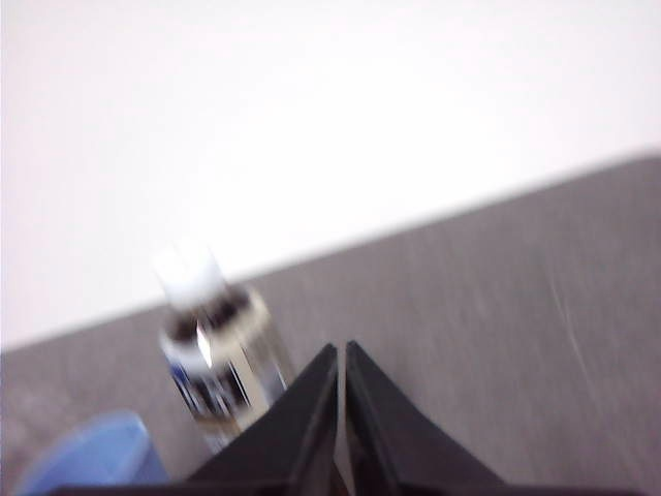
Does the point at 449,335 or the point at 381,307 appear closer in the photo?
the point at 449,335

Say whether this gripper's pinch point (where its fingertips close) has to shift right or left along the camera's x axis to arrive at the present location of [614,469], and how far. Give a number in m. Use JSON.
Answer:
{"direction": "right", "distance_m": 0.171}

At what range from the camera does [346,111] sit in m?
0.683

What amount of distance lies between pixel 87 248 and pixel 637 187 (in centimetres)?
82.7

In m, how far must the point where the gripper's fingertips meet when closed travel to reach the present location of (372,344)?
0.381

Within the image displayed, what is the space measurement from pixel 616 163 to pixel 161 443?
2.375 feet

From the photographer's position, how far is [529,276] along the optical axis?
0.519 metres

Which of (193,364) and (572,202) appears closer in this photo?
(193,364)

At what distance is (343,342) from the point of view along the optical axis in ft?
1.694

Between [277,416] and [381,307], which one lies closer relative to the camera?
[277,416]

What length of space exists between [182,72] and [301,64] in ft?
0.548

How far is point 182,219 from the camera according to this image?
0.748 m

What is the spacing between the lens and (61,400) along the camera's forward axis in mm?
596

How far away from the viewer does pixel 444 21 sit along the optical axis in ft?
2.075

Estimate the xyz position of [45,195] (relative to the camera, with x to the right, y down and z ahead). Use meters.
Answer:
(-0.453, -0.079, 0.724)

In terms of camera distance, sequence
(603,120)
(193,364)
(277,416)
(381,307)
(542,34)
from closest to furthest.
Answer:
(277,416)
(193,364)
(381,307)
(542,34)
(603,120)

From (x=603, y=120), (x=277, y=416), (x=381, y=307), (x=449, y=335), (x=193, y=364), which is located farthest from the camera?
(x=603, y=120)

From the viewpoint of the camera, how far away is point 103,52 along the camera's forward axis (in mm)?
643

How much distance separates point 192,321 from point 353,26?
52.2 cm

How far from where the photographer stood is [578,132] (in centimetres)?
69.3

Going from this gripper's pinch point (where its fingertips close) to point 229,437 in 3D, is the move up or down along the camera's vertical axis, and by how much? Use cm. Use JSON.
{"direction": "down", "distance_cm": 8.0}

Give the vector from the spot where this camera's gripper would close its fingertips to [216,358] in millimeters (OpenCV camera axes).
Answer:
(-66, 29, 124)

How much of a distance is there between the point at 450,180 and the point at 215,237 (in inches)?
15.33

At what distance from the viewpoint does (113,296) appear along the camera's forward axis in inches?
31.45

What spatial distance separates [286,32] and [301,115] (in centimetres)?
11.1

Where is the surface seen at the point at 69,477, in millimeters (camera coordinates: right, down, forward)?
(-182, 156, 315)

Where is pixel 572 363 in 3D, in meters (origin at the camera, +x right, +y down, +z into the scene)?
(0.191, 0.095, 0.383)
